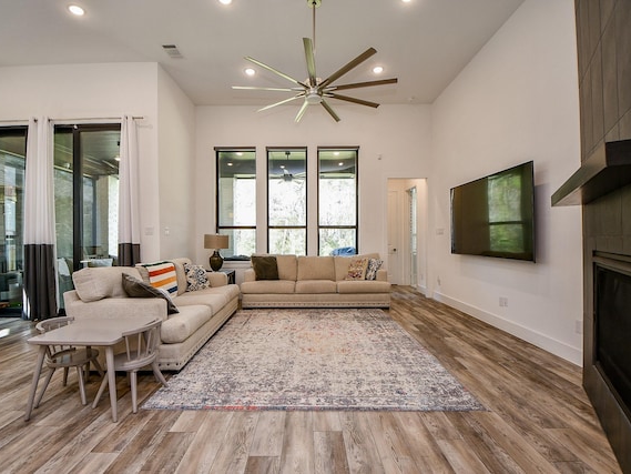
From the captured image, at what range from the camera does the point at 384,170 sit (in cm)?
615

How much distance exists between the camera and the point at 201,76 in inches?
192

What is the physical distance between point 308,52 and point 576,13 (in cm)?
202

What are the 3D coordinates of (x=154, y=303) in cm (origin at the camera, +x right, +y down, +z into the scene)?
(-140, 58, 264)

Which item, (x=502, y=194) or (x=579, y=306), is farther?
(x=502, y=194)

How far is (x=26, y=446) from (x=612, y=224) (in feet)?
11.3

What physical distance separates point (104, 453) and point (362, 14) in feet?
14.7

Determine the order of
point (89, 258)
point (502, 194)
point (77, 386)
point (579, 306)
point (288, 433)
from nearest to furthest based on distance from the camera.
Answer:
point (288, 433) → point (77, 386) → point (579, 306) → point (502, 194) → point (89, 258)

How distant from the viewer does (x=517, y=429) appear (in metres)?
1.86

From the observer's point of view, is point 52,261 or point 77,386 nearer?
point 77,386

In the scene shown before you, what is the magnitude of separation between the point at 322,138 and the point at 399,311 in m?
3.54

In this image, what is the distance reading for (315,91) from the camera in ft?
10.8

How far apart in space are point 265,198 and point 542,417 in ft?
17.0

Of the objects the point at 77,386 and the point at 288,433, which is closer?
the point at 288,433

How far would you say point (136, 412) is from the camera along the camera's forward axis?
196cm

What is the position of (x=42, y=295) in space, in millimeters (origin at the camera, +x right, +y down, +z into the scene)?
(-3869, 833, 4232)

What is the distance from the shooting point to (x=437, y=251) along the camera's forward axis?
577cm

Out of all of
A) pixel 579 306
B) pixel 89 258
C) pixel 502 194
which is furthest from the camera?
pixel 89 258

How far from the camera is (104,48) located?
4070 millimetres

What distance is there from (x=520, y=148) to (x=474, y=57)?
1.83 meters

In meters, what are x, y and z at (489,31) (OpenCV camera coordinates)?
(2.18, -2.58, 3.98)

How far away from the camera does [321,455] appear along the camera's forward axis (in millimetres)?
1601

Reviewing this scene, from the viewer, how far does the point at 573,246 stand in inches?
114
